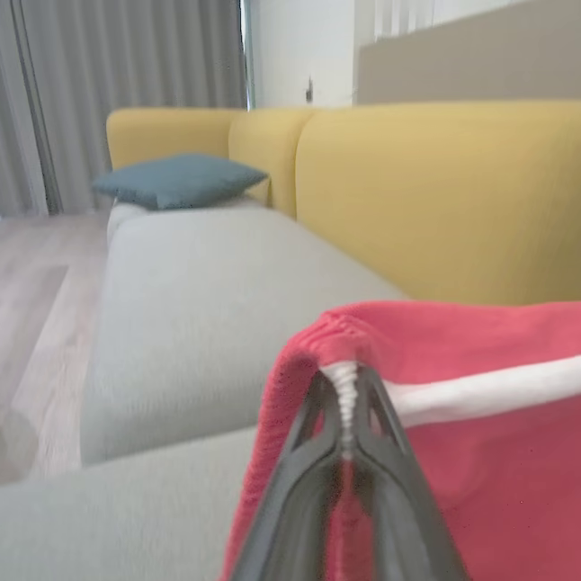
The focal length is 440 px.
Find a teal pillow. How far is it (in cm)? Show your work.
Location: (179, 179)
Edges: (93, 187), (267, 176)
Apparent size = sqrt((267 - 93)^2 + (187 - 176)^2) = 174 px
Physical size ≈ 64.5 cm
Distance from the camera = focal length * physical size / apparent size = 440 * 64.5 / 174 = 163.1 cm
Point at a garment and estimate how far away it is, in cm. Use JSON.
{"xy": [577, 450], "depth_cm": 15.1}
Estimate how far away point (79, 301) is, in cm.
168.5
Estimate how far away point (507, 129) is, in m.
0.66
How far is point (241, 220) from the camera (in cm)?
130.8
